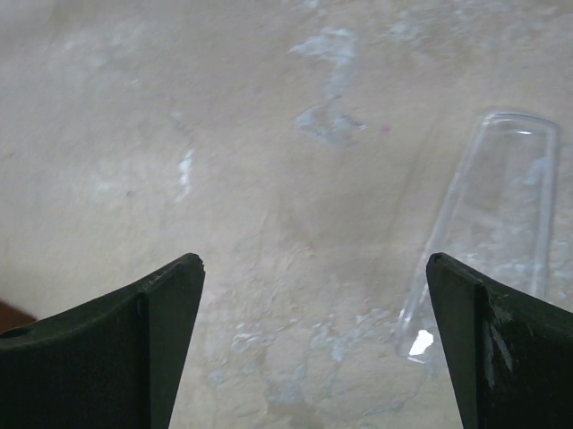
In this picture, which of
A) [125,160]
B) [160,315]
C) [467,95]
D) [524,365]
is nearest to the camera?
[524,365]

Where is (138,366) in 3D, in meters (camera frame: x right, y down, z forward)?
(-0.037, 0.038, 0.099)

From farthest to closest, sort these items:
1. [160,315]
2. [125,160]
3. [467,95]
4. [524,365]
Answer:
[125,160], [467,95], [160,315], [524,365]

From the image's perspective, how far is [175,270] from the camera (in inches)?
4.91

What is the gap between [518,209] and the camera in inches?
7.79

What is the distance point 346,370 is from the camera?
231 millimetres

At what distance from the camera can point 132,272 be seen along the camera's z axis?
0.24m

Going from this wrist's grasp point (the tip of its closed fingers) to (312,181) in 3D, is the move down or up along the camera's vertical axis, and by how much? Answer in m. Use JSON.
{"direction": "up", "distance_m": 0.035}

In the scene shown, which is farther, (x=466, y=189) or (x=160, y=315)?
(x=466, y=189)

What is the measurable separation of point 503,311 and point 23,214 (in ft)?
0.85

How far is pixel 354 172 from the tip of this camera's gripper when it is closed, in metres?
0.08

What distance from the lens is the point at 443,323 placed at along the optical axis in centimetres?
12.9

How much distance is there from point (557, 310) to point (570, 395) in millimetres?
29

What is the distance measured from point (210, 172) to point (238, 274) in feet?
0.20

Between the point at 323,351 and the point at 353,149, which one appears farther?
the point at 323,351

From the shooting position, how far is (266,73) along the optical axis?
20.5cm

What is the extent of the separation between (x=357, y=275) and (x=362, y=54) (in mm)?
119

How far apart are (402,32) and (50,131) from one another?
0.654 feet

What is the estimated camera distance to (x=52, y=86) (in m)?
0.22

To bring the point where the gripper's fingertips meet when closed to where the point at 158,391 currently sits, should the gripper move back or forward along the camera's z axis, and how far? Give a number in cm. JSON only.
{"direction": "back", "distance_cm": 3.9}

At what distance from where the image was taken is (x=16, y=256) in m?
0.25

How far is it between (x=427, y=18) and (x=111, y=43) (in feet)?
0.54

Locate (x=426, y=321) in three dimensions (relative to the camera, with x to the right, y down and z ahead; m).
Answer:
(0.081, 0.062, 0.218)

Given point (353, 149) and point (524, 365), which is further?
point (353, 149)

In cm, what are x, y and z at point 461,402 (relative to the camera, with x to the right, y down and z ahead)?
(5.4, 5.8, 11.3)

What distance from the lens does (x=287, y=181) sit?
21.4cm

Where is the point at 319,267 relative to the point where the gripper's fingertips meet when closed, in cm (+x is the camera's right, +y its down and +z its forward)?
(0.8, 1.3, 7.2)
